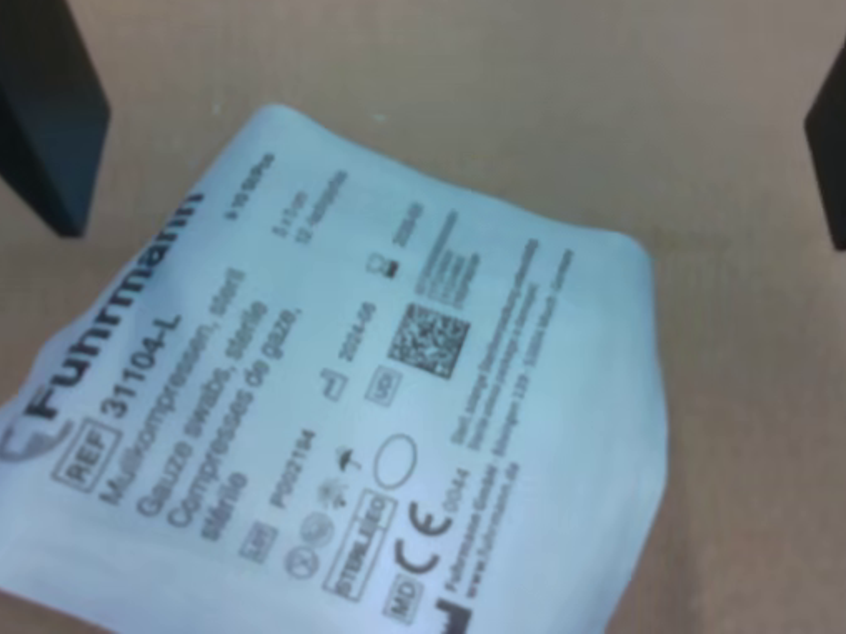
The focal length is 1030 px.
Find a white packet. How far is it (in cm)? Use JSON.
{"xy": [360, 401], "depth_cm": 12.2}
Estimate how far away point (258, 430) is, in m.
0.119
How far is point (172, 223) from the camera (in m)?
0.136
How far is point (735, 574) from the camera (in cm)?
14.2
